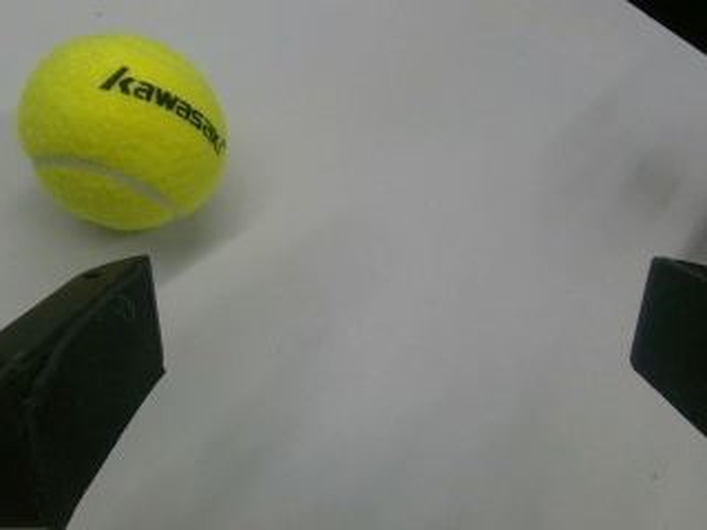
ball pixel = 120,131
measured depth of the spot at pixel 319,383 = 0.181 metres
